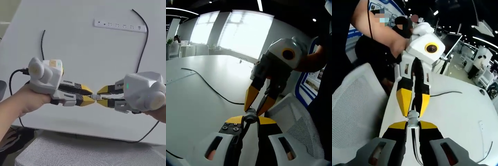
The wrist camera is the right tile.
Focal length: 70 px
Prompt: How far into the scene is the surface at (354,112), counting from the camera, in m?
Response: Looks like 0.169 m.

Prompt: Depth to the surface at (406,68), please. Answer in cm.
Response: Somewhere near 14.5 cm.

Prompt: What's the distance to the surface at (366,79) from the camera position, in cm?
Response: 24.4 cm from the camera.

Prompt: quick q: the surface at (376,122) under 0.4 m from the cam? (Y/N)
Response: Y

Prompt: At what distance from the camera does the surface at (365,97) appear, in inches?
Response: Roughly 9.2 in from the viewpoint.

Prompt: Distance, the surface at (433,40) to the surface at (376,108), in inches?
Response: Close to 12.6 in.

